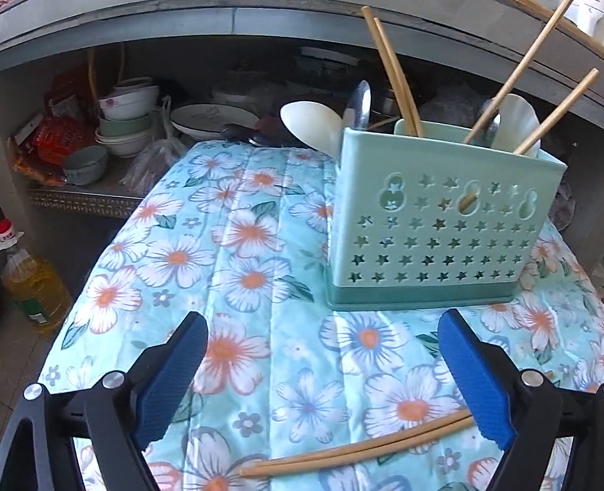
The distance from the concrete counter at (218, 3) to the mint-green utensil caddy at (441, 222) is 32.1 centimeters.
The distance from the floral cloth at (239, 232) to the surface at (109, 164) is 51.8 centimeters.
The distance from the surface at (102, 454) to the surface at (585, 243) is 84.6 centimeters.
The distance from the surface at (258, 432) to the surface at (242, 343) is 6.5 centimeters.
The distance from the surface at (245, 34) to the surface at (508, 164) is 33.9 centimeters.
From the lens, the concrete counter at (218, 3) is about 26.9 centimeters away.
